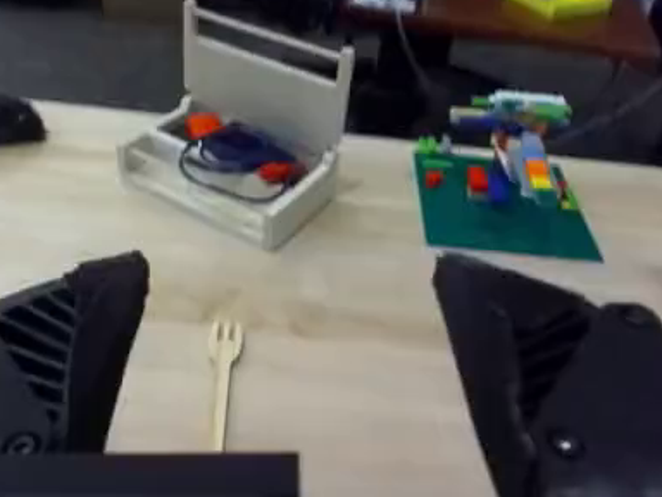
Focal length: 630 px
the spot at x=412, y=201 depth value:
63 cm
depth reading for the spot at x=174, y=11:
315 cm
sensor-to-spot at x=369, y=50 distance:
278 cm
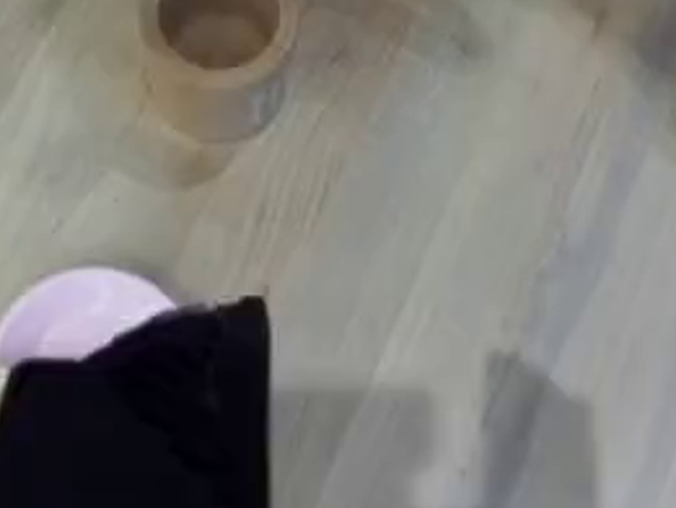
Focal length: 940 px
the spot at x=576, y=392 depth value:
38 cm
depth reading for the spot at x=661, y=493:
38 cm
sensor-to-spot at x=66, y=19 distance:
39 cm
